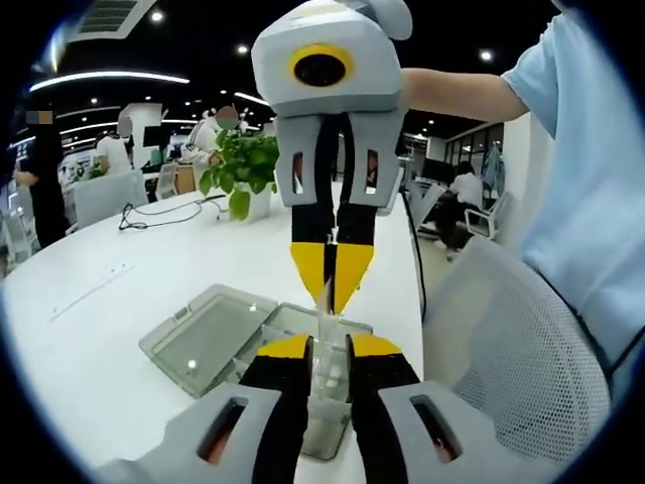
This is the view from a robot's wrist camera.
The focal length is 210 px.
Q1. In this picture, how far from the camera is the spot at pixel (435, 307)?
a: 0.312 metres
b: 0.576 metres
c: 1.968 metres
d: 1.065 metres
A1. a

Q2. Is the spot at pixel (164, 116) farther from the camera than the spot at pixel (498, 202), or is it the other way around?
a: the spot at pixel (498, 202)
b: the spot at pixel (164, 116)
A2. b

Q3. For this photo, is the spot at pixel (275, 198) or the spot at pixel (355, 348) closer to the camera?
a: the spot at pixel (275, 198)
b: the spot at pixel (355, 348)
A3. b

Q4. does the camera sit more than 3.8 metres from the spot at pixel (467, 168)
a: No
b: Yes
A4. a

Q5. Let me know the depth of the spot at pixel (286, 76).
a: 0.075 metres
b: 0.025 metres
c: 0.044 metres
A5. a

